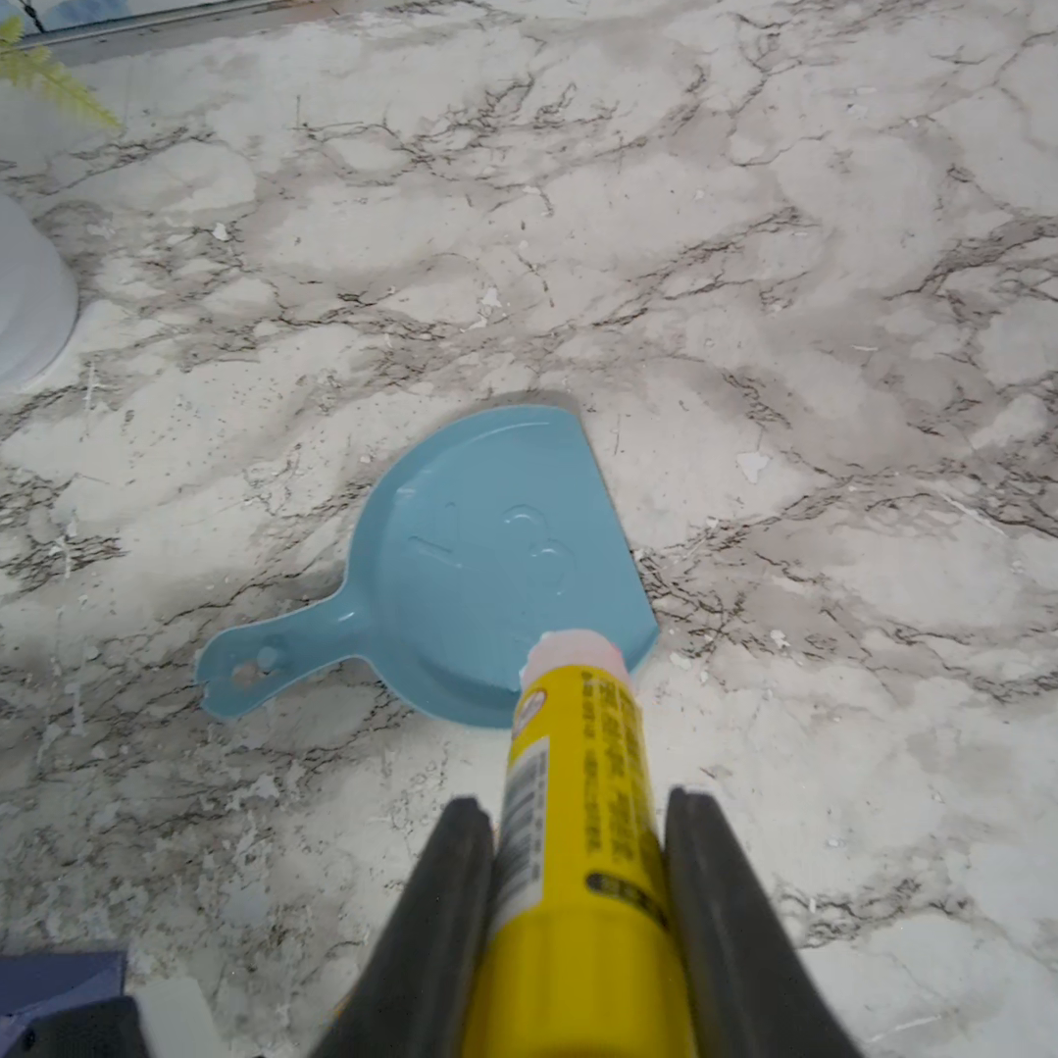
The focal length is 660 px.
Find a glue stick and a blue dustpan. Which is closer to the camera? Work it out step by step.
Glue stick: at (580, 990), depth ≈ 5.9 cm
Blue dustpan: at (489, 553), depth ≈ 33.2 cm
Comparison: 5.9 < 33.2
Closer: glue stick
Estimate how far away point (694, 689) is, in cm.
30.6
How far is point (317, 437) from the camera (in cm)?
36.3
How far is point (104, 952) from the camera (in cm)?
30.8
